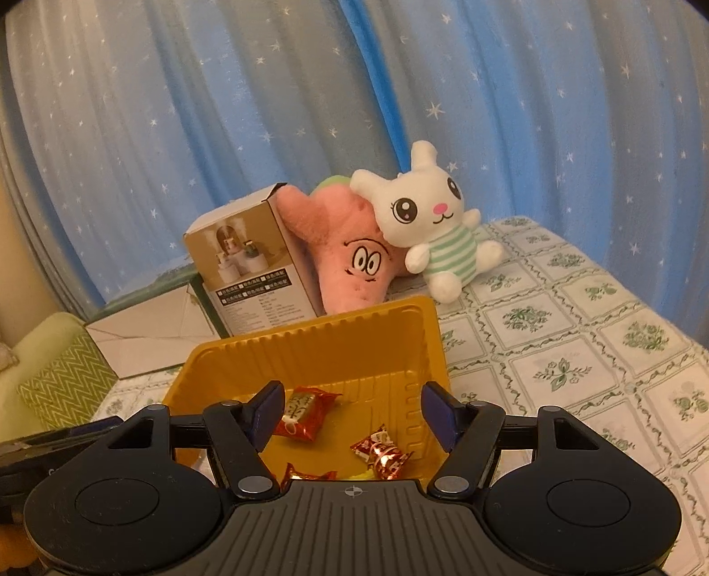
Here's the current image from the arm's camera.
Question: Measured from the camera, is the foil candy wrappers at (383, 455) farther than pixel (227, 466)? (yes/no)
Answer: Yes.

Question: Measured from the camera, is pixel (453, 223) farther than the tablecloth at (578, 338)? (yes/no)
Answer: Yes.

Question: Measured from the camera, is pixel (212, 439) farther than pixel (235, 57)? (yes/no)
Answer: No.

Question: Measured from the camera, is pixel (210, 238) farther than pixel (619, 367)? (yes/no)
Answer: Yes.

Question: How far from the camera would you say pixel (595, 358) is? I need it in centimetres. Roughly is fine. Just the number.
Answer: 25

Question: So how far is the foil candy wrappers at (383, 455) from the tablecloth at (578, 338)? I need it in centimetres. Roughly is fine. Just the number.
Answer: 22

